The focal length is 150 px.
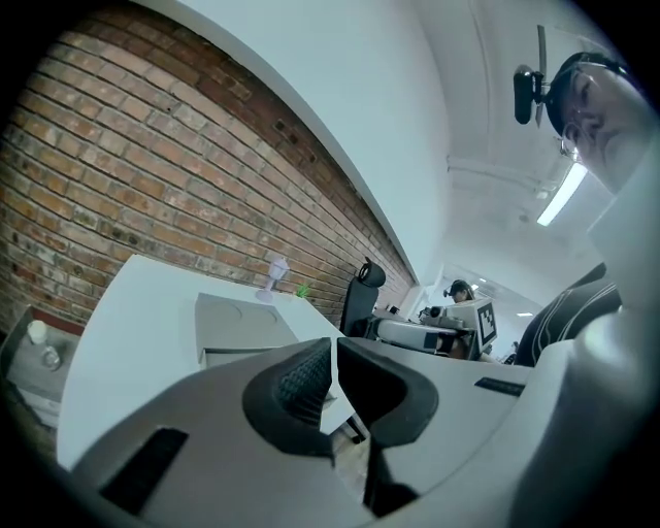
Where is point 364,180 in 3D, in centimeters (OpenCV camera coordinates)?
(15.3, -37.6, 65.3)

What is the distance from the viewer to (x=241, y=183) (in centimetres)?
45.4

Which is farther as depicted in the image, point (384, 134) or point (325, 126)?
point (384, 134)

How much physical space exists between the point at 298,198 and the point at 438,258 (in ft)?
10.08

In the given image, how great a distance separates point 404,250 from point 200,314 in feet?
4.75

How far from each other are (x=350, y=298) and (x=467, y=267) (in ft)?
9.69

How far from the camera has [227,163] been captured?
1.293ft

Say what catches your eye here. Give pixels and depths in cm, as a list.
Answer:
- box (238, 316): 33.7 cm

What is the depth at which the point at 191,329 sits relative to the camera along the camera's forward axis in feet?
0.85

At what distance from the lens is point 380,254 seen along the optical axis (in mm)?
1327

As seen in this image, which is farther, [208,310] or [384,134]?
[384,134]

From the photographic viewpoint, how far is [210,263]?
0.48 m

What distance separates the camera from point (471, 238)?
243.1 centimetres

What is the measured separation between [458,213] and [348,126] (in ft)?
10.66

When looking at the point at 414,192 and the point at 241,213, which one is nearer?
the point at 241,213

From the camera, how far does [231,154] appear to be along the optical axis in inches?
15.29

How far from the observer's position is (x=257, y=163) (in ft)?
1.50

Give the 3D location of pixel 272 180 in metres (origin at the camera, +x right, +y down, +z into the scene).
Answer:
(-0.217, -0.308, 0.523)
